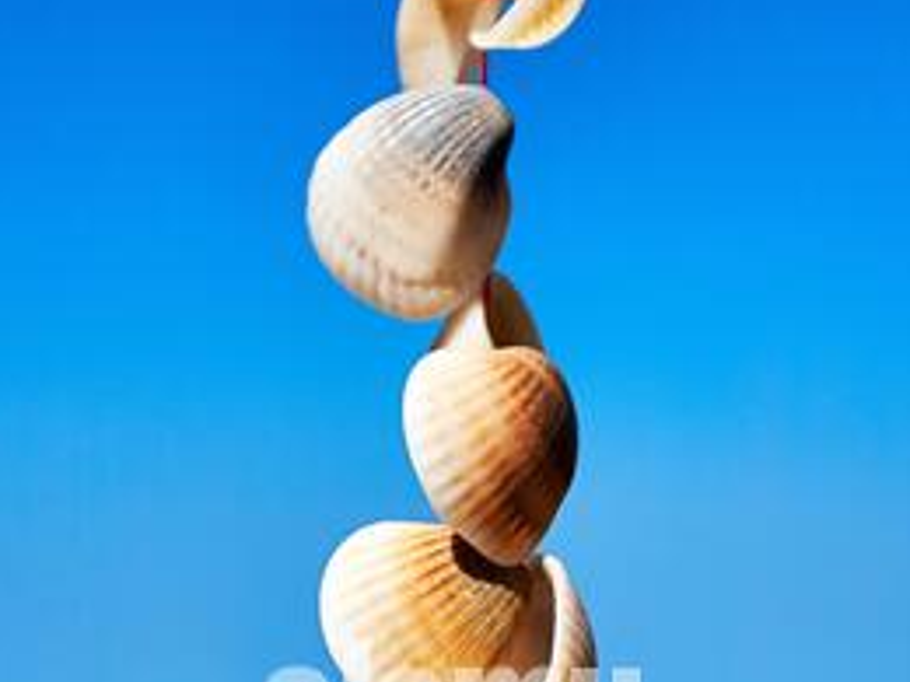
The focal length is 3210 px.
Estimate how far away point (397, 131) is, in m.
0.429
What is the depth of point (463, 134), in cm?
42.9
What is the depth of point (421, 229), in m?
0.432
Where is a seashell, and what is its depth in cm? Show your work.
Position in the image: (414, 201)
Endpoints: (365, 302), (467, 89)
Size in the image = sqrt((467 - 365)**2 + (302 - 89)**2) = 236 px
Physical size ~ 3.2 cm
Depth = focal length * physical size / size in the image = 3210 * 3.2 / 236 = 43.5 cm
